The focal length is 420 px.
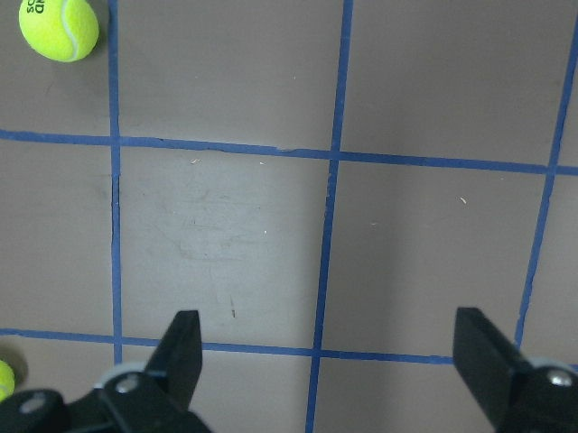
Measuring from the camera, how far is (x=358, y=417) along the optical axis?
530mm

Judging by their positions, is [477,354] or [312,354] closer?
[477,354]

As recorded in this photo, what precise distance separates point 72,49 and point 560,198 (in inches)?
20.89

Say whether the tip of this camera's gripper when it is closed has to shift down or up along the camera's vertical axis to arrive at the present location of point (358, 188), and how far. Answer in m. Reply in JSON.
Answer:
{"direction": "up", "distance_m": 0.067}

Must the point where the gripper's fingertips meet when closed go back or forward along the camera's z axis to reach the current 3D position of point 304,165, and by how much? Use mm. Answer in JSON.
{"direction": "forward", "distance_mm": 305}

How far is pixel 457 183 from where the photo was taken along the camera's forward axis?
468 mm

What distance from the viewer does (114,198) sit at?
1.549ft

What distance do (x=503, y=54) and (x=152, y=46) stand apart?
366mm

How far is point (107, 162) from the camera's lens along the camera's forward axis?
1.521 ft

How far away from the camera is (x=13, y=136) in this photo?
458mm

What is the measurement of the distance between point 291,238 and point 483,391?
0.37 metres

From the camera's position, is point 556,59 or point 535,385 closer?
point 535,385

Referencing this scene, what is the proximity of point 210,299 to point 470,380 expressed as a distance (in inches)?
15.80

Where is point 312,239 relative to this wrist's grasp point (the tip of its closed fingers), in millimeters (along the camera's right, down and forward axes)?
(6, -10, 323)

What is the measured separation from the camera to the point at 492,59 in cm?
44.1

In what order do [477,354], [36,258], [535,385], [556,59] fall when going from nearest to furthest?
[535,385]
[477,354]
[556,59]
[36,258]

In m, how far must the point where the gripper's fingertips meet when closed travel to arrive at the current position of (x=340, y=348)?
0.38

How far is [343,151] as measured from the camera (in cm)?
46.1

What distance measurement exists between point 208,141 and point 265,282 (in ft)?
0.57

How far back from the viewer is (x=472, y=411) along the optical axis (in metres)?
0.53

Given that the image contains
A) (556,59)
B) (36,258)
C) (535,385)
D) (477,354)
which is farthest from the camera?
(36,258)

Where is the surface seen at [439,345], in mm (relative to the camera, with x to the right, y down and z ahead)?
(172, 159, 510)

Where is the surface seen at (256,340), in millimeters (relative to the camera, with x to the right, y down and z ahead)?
(-49, 151, 508)

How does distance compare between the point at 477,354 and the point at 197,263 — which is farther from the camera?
the point at 197,263

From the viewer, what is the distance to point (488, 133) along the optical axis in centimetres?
45.7

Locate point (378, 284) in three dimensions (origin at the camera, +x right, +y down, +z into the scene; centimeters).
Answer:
(9.6, 8.2, 49.3)

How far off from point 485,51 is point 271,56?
22.3 cm
